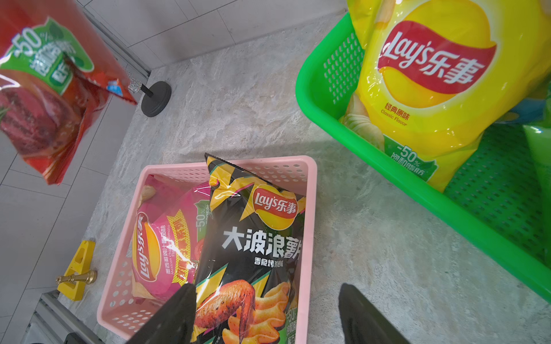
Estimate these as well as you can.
If the pink basket seen at column 291, row 172 were picked up and set down at the green basket seen at column 488, row 203, it would have traveled across the image to the right.
For the pink basket seen at column 291, row 172 versus the yellow bag seen at column 458, row 58 in the camera frame, the vertical direction is down.
To line up with the gripper, the yellow bag seen at column 458, row 58 must be moved to the left in this image.
In this shot, the vertical image direction of the yellow bag seen at column 458, row 58 with respect to the green basket seen at column 488, row 203 is up.
